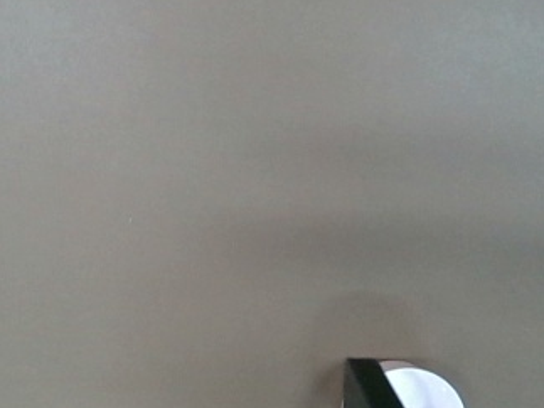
Prompt: Tell me the distance from the viewpoint to point (208, 233). A rough figure will do.
Response: 63 centimeters.

Prompt: need distance point (285, 58) to the pink bowl at (432, 402)
A rough figure will do.
Response: 36 centimeters.

Prompt: Please report the distance between the lens and the pink bowl at (432, 402). A rough figure will do.
Response: 67 centimeters.

Prompt: What's the depth of point (368, 349) in this frame? A rough figure will do.
Response: 68 centimeters.

Prompt: Report the depth value at point (285, 58). A rough figure will do.
Response: 61 centimeters.

Prompt: Determine the distance from point (357, 137) to point (322, 349). A rough figure will do.
Response: 21 centimeters.

Prompt: Point (460, 284) to point (208, 233), how far? A rough figure will do.
Response: 26 centimeters.

